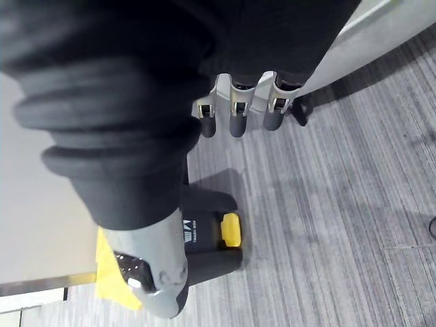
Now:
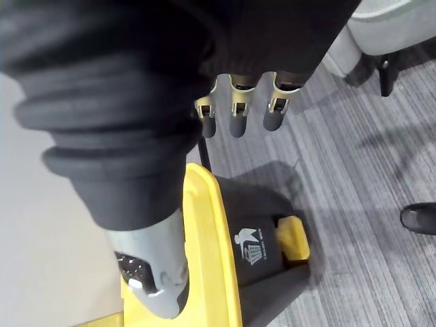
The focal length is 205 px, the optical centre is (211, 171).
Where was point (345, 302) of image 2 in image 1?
[260, 280]
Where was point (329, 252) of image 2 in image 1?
[255, 242]
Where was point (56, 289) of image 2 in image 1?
[53, 249]
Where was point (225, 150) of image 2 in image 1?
[198, 156]
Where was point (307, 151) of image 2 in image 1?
[250, 163]
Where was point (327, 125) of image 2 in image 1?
[265, 144]
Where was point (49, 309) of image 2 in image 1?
[47, 261]
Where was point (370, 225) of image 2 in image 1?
[281, 224]
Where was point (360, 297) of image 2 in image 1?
[270, 277]
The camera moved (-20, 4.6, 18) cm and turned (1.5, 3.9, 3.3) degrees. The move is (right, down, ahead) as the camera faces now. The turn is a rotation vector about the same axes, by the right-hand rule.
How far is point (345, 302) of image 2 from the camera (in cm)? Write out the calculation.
Same point in image 1: (260, 280)
Lens distortion: small
Without the rotation = (260, 280) rotated by (-1.5, -3.9, -3.3) degrees = (252, 283)
Disparity in x = 252 - 345 = -93 px
Pixels from centre = 252 - 211 = 41 px
Depth = (focal length · move right - pixels from centre · move ahead) / disparity = (205 · (-20) - 41 · 18) / (-93) = (-4100 - 738) / (-93) = -4838 / (-93) = 52.0 cm
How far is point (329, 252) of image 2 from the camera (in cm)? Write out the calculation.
Same point in image 1: (255, 242)
Lens distortion: small
Without the rotation = (255, 242) rotated by (-1.5, -3.9, -3.3) degrees = (245, 245)
Disparity in x = 245 - 329 = -84 px
Pixels from centre = 245 - 211 = 34 px
Depth = (focal length · move right - pixels from centre · move ahead) / disparity = (205 · (-20) - 34 · 18) / (-84) = (-4100 - 612) / (-84) = -4712 / (-84) = 56.1 cm
